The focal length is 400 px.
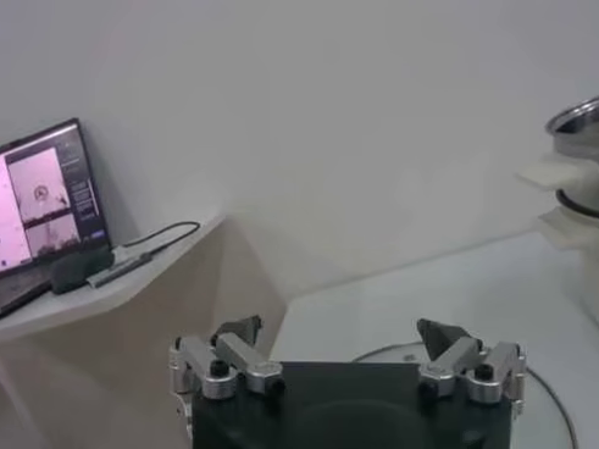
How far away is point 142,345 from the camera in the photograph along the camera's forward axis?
0.884 metres

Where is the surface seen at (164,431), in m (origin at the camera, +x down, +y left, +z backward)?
(0.479, 0.313, -0.945)

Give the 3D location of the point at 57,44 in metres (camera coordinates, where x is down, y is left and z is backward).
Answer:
(-0.319, 0.427, -0.735)

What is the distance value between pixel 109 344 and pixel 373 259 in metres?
0.609

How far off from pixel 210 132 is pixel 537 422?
2.088ft

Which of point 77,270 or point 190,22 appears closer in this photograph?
point 77,270

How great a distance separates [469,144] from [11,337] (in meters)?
0.695

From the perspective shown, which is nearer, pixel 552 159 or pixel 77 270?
pixel 552 159

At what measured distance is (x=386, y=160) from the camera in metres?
0.687

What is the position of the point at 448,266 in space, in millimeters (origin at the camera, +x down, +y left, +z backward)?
(71, -254, -667)

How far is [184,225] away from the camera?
2.169ft

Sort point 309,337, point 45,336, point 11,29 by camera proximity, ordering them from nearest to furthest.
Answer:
point 309,337
point 11,29
point 45,336

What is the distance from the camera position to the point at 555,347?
411 mm

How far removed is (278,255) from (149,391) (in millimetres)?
456

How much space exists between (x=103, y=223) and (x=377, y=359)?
553mm

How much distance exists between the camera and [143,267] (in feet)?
1.711

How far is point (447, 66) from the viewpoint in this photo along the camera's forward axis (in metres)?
0.629

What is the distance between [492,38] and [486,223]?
0.988 ft

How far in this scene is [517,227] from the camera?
0.676 meters

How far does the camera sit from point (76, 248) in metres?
0.767

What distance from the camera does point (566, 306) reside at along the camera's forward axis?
1.517ft

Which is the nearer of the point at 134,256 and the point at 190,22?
the point at 134,256

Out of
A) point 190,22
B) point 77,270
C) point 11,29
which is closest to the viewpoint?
point 77,270
